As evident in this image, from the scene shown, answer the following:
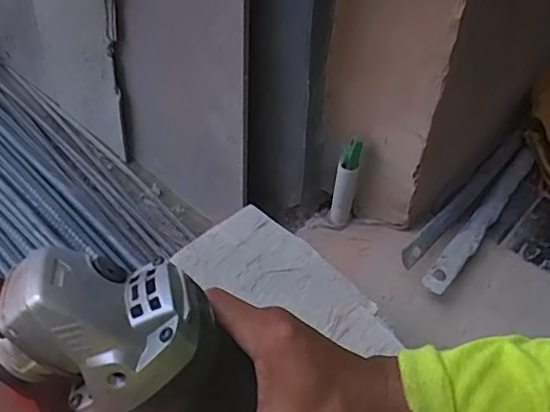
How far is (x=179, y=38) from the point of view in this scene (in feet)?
2.158

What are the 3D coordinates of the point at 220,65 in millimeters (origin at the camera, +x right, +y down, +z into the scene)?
(-62, -161, 640)

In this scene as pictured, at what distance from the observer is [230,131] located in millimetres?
699

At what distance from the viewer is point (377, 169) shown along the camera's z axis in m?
0.682

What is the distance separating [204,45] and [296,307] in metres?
0.314

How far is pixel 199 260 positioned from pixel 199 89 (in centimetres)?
21.1

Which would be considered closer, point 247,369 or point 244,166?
point 247,369

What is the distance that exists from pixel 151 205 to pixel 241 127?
25.1 centimetres

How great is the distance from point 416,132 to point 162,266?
40.2 cm

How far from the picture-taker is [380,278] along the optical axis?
71.6cm

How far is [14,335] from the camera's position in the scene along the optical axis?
9.42 inches

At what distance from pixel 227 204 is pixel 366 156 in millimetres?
215

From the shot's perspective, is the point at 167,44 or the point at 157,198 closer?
the point at 167,44

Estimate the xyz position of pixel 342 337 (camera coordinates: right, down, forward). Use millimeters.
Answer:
(72, 141, 601)

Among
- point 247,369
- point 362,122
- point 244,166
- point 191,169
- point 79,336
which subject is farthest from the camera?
point 191,169

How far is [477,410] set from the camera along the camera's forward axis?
302 mm

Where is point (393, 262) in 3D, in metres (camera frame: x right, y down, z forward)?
(0.153, 0.073, 0.726)

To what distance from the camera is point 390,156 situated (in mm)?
652

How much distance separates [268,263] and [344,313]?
106 millimetres

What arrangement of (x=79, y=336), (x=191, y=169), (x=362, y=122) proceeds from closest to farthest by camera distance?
(x=79, y=336) → (x=362, y=122) → (x=191, y=169)

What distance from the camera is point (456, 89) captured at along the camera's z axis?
0.945 metres

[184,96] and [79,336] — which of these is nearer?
[79,336]

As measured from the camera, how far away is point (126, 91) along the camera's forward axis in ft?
2.602
